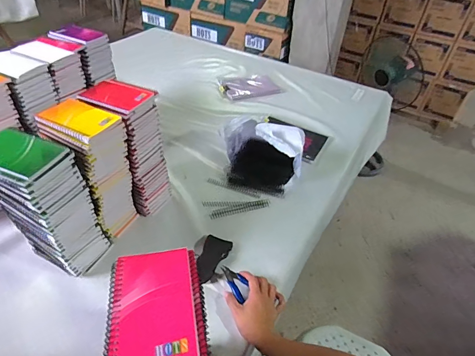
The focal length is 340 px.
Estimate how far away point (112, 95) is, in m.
0.67
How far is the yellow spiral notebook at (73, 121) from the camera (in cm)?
60.5
